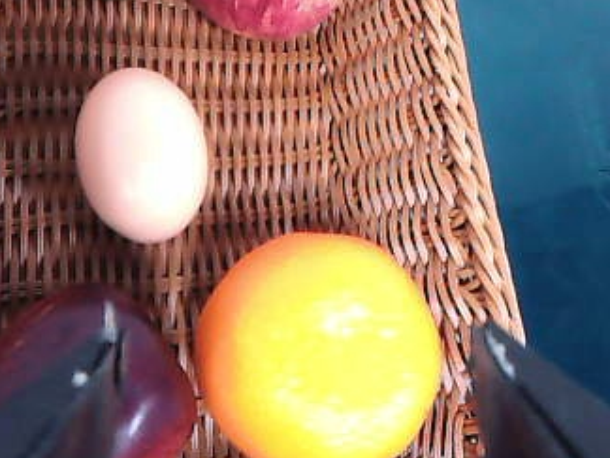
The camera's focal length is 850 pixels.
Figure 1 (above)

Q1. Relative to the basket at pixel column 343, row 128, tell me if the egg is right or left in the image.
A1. left

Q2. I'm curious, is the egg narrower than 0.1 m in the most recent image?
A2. yep

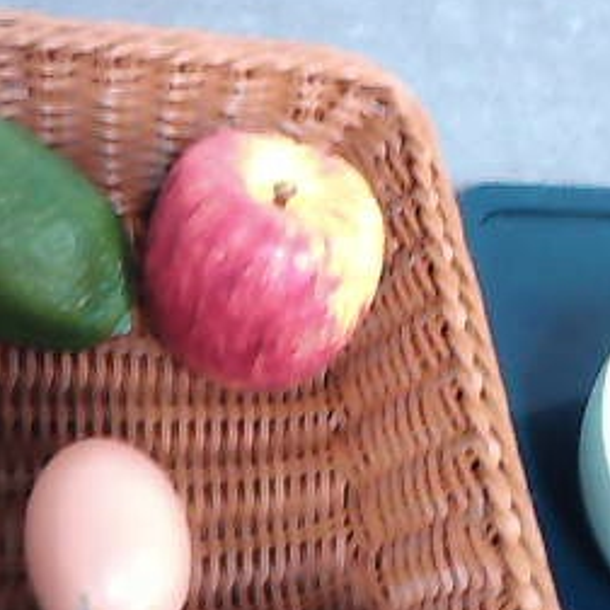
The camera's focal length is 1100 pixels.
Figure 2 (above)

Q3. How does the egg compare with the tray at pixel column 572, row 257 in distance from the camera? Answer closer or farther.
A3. closer

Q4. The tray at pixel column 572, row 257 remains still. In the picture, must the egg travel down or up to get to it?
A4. up

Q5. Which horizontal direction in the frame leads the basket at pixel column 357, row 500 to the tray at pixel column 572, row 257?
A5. right

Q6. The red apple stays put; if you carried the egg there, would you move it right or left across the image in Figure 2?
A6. right

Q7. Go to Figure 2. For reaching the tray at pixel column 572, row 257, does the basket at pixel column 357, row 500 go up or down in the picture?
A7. up

